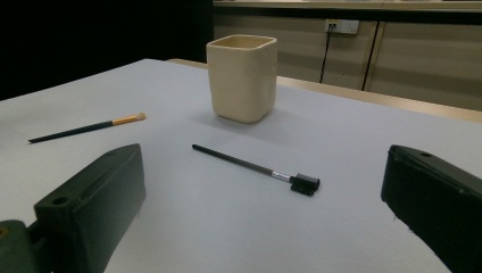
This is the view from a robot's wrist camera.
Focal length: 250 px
Relative to the camera, the makeup brush at (139, 116) sits at a depth of 391 millimetres.
The longest measurement of the cream square cup is around 136 millimetres.
To grasp the cream square cup, the gripper must open about 96 millimetres.
From the lens, the cream square cup is about 307 millimetres away.
